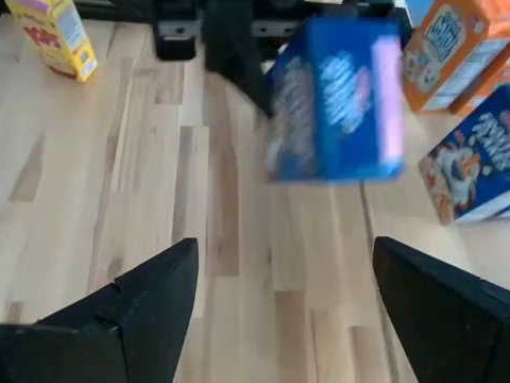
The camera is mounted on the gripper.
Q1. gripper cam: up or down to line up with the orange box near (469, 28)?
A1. The gripper should go up.

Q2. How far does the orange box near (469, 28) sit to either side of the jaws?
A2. Looks like 0.183 meters right.

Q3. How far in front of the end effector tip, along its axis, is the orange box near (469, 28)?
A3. Around 0.250 meters to go.

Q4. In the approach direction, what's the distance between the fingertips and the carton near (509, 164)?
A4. Approximately 0.155 meters.

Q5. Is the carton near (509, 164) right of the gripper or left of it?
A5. Pretty sure it's right.

